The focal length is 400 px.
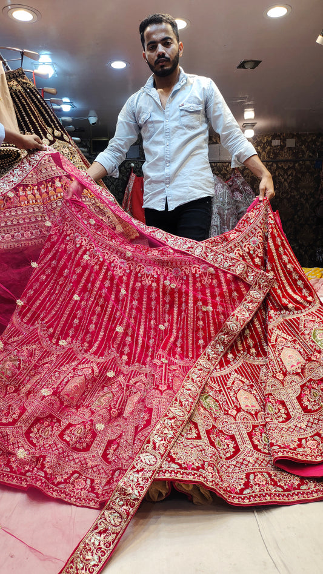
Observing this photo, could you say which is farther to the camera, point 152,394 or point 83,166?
point 83,166

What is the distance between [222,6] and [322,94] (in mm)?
2013

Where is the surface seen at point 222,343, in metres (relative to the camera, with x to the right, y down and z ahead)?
(0.21, 0.19, 1.37)

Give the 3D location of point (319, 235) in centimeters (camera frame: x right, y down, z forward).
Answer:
(236, -78, 596)

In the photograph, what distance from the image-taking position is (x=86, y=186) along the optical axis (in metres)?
1.53

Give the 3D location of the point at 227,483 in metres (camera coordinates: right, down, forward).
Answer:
(0.16, 0.48, 0.97)

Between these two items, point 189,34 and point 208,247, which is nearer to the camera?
point 208,247

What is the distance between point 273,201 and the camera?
5.87 meters

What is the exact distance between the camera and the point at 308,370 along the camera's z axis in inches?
48.5

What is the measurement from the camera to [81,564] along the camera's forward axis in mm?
755

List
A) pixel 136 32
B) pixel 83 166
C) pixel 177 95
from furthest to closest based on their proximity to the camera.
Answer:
pixel 136 32
pixel 83 166
pixel 177 95

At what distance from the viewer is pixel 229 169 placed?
222 inches

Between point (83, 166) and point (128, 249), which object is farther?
point (83, 166)

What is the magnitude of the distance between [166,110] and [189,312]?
3.35ft

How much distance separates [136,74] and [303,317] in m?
3.12

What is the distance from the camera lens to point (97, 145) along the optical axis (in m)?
4.88

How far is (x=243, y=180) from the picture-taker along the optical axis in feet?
15.9

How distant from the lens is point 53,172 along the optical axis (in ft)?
4.99

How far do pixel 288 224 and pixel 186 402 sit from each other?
208 inches

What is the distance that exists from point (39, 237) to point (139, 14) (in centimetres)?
213

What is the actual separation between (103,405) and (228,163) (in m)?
4.99

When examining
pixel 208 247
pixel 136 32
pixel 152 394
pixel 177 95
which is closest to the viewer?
pixel 152 394

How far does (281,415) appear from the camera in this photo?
113cm
